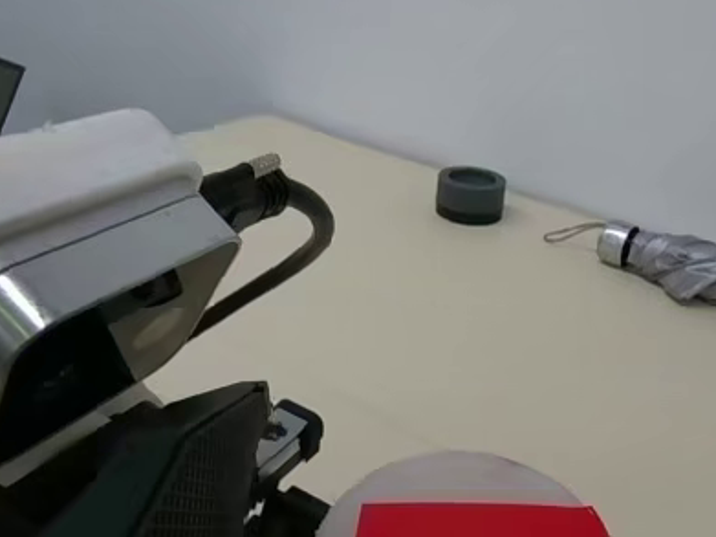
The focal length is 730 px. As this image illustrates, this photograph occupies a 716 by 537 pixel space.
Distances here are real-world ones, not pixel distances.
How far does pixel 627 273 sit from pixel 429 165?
0.289 metres

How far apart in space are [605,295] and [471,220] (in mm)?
162

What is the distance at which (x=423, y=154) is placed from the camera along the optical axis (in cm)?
81.6

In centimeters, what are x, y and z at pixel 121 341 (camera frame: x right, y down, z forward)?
(-3.9, 1.3, 12.6)

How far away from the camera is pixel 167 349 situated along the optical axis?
0.462ft

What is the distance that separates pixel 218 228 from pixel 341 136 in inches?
30.18

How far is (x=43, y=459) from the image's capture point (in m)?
0.138

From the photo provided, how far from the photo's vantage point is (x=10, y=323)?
104 mm

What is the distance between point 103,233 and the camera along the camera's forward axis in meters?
0.116

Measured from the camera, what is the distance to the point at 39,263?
0.356 feet

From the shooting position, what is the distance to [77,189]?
115mm

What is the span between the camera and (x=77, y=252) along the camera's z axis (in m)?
0.113

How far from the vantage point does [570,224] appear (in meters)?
0.687

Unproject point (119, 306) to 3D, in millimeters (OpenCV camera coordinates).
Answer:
(-37, 6, 117)

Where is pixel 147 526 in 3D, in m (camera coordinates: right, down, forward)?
(-0.019, 0.023, 0.066)
